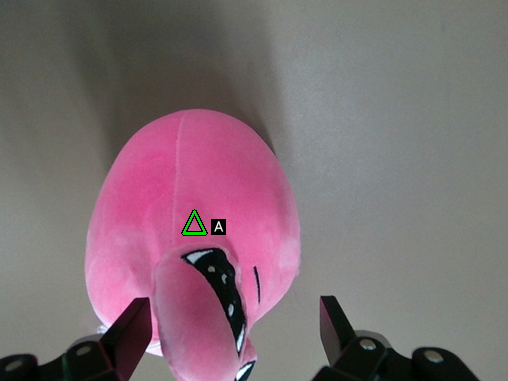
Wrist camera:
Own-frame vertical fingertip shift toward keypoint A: up
